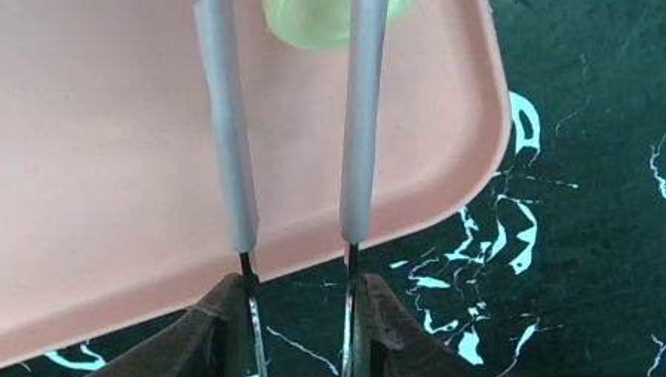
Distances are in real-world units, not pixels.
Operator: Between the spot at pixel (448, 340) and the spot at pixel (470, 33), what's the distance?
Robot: roughly 5.3 inches
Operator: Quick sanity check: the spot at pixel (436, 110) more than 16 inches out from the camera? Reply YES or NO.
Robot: NO
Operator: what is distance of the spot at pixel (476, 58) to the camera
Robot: It's about 6.7 inches away.
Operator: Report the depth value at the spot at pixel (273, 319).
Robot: 9.3 inches or so.
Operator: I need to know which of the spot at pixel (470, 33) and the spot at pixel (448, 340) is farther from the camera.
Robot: The spot at pixel (448, 340) is farther.
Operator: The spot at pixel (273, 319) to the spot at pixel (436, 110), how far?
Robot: My estimate is 4.0 inches.
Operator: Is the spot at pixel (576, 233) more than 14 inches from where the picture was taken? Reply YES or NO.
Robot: NO
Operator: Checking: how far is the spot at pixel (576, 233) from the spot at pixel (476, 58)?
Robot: Approximately 3.4 inches.
